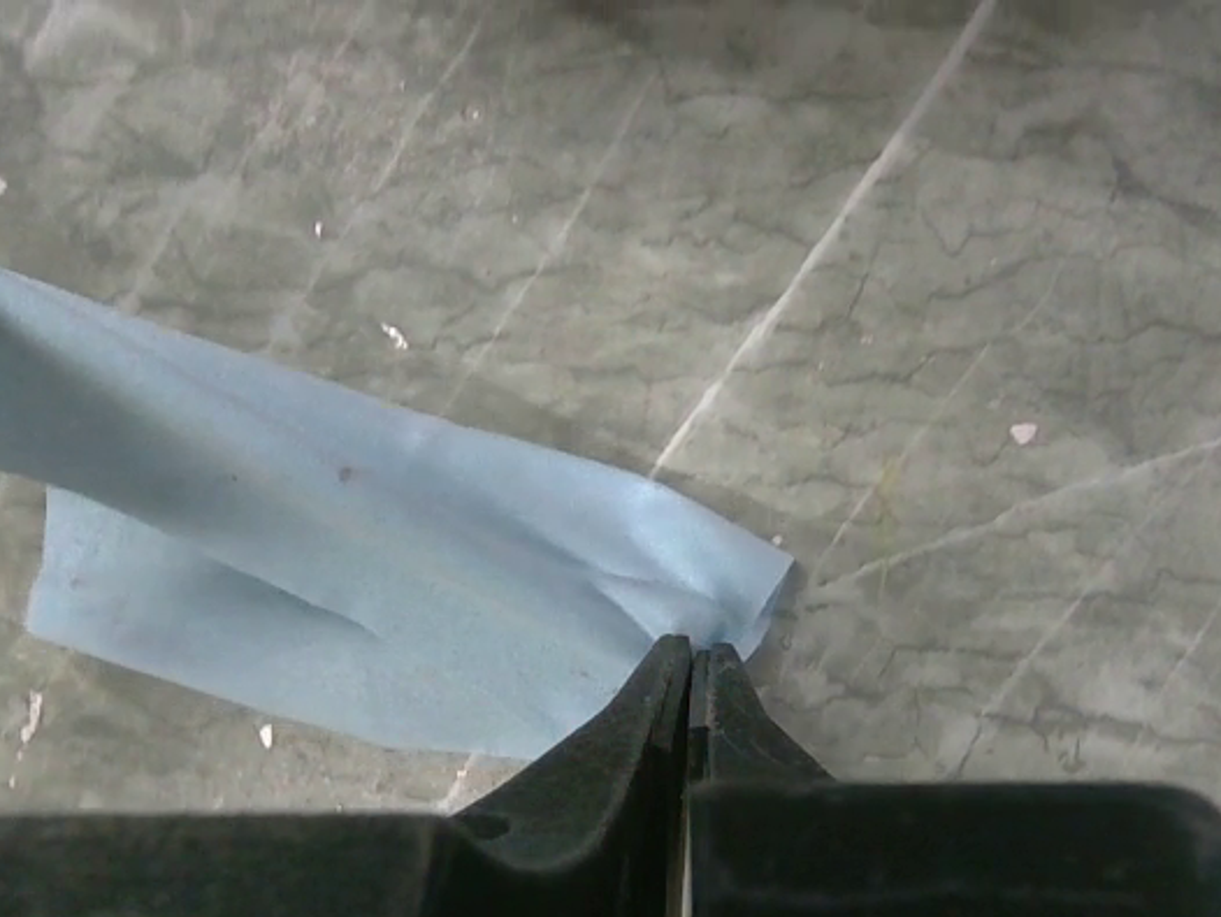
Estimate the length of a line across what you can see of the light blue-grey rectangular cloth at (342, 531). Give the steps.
Actual span ≈ 6.3 cm
Opposite edges: (283, 716), (384, 405)
Span in pixels = √((384 − 283)² + (716 − 405)²) = 327 px
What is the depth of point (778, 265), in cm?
16.4
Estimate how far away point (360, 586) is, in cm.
15.8
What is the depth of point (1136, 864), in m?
0.035
